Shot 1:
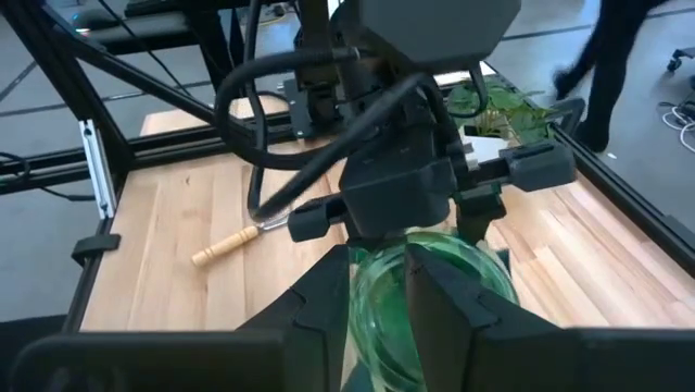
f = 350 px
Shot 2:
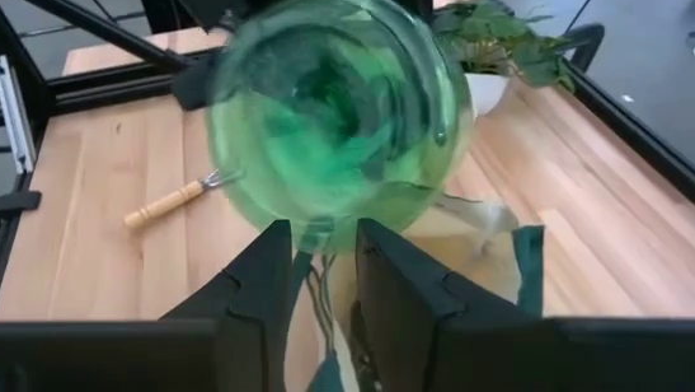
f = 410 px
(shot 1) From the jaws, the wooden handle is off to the left as seen in the photo.
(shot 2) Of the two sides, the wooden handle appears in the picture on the left.
